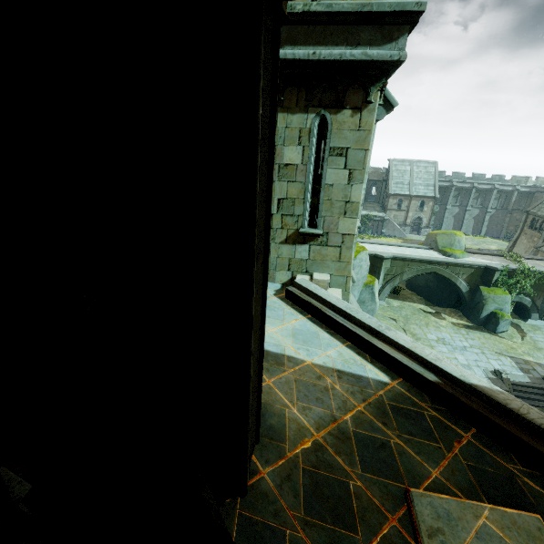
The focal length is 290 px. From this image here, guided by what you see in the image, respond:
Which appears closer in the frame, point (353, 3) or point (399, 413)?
point (399, 413)

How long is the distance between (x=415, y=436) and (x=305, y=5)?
20.2 feet

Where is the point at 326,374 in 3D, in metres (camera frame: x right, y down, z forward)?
(0.77, 1.42, 4.12)

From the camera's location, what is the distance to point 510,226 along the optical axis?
57128 mm

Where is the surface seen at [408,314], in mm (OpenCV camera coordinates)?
(12510, 3873, 26691)

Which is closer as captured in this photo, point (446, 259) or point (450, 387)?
point (450, 387)

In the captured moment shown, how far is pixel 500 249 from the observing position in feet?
164

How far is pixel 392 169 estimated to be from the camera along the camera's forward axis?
5516 centimetres

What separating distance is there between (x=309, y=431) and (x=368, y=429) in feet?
2.23

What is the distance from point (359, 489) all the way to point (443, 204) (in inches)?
2609

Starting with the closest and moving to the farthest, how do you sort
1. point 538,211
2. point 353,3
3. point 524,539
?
point 524,539, point 353,3, point 538,211

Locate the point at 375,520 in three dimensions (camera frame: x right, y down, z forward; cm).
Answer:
(89, 212, 255)

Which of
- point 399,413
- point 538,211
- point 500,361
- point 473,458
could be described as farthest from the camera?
point 538,211

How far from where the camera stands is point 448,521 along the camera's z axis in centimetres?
247

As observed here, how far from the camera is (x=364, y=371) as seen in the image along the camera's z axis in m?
4.21

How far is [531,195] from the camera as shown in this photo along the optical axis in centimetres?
5476

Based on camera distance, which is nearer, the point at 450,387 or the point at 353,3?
the point at 450,387

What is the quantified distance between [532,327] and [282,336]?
1227 inches

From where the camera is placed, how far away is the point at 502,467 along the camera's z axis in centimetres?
304

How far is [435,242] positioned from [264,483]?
31032mm

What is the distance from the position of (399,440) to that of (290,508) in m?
1.42

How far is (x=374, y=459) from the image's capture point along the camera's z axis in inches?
119

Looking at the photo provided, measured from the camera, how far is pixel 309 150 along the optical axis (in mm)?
5533
